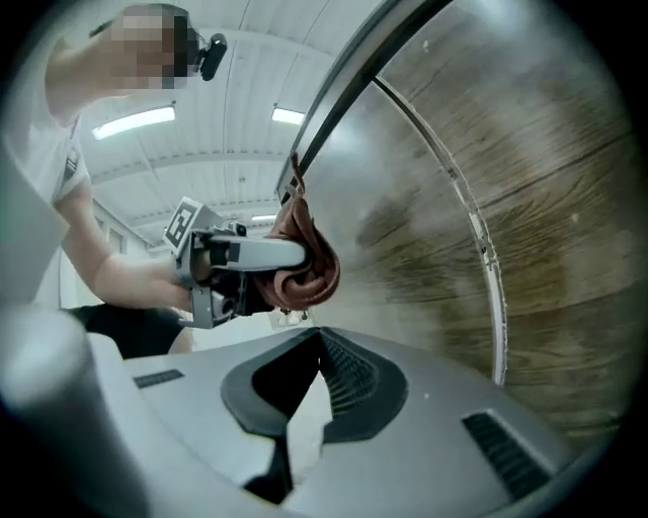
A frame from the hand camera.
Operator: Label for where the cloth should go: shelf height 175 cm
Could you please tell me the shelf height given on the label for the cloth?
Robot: 175 cm
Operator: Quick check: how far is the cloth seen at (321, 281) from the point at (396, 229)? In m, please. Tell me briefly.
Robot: The distance is about 0.108 m.
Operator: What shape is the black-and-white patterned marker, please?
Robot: The patterned marker is square.
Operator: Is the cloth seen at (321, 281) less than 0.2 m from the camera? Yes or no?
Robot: Yes.
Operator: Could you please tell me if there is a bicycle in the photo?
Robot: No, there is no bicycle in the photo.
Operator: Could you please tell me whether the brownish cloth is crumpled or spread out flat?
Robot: The brownish cloth is crumpled and bunched up.
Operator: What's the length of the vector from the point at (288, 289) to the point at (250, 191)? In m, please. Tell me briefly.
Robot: Straight line: 4.087 m.
